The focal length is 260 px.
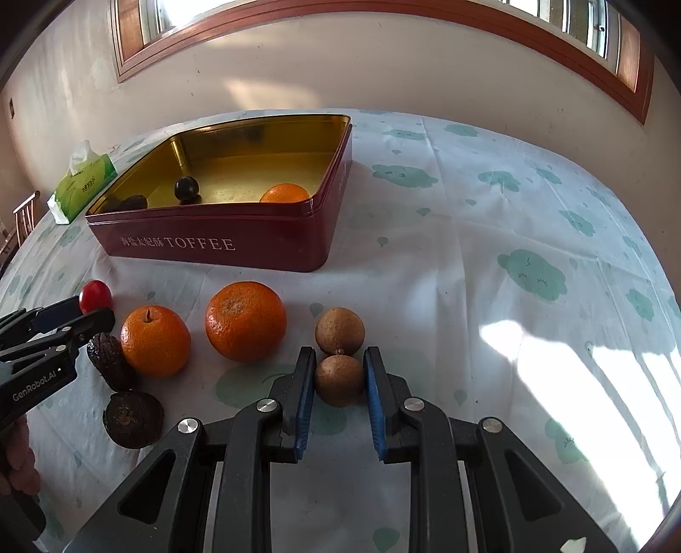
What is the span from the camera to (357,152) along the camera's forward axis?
272 mm

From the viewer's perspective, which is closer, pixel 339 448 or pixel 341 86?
pixel 339 448

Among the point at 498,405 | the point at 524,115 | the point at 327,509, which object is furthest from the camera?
the point at 524,115

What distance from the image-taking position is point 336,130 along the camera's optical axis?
0.243 metres

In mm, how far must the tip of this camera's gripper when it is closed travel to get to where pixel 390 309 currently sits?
41

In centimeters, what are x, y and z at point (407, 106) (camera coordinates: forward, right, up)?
(45.3, 14.9, 39.4)

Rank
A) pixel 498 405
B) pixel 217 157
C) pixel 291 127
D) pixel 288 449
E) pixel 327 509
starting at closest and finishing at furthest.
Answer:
pixel 288 449 → pixel 327 509 → pixel 498 405 → pixel 291 127 → pixel 217 157

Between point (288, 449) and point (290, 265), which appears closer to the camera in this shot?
point (288, 449)

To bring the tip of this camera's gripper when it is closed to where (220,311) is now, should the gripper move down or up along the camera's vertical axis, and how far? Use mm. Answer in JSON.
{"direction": "up", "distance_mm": 26}

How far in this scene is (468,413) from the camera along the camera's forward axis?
10.8 centimetres

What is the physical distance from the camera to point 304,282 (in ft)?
0.522

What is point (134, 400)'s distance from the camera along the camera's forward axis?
0.094 m

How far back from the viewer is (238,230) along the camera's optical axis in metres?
0.143

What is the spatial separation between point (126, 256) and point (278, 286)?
0.162m

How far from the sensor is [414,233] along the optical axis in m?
0.182

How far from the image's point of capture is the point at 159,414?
0.330ft

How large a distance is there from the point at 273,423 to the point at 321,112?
1.545 feet

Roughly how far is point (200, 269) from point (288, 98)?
1.781 feet

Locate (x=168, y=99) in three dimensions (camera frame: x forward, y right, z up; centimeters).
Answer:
(49.7, -50.2, 56.1)

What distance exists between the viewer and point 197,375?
12.3cm

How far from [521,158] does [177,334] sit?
0.475 metres

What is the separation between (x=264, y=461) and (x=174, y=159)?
0.360 m

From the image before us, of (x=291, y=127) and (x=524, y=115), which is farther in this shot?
(x=524, y=115)

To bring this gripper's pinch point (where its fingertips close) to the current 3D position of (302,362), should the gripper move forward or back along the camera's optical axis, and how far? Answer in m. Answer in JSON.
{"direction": "back", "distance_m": 0.026}

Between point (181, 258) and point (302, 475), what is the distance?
0.544 ft

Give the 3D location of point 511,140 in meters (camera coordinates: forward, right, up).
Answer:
(0.346, 0.318, 0.274)

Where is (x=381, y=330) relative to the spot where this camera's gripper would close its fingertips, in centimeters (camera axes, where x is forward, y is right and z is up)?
(0.9, 2.2, 1.4)
